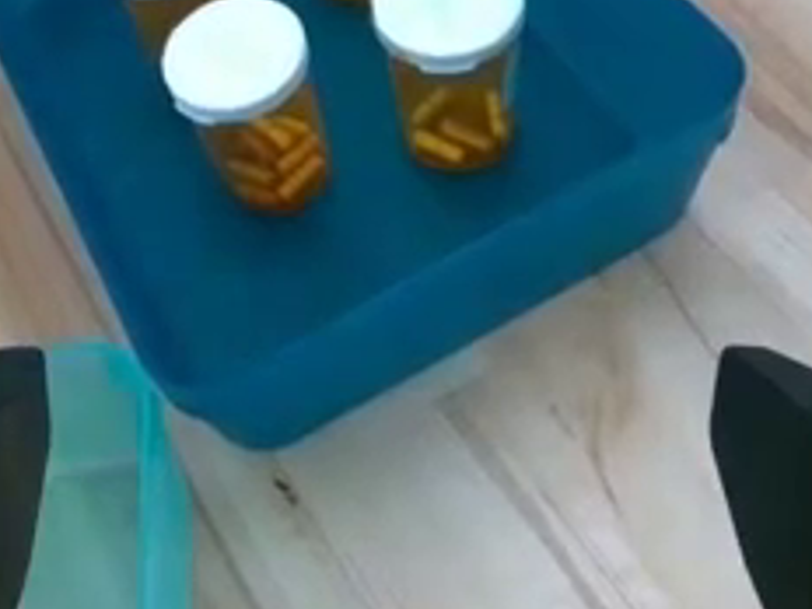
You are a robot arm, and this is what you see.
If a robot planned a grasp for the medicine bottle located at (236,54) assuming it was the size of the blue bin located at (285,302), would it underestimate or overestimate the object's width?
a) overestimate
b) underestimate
a
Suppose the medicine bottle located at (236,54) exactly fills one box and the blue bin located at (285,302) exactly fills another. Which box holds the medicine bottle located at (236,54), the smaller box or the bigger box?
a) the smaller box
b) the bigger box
a
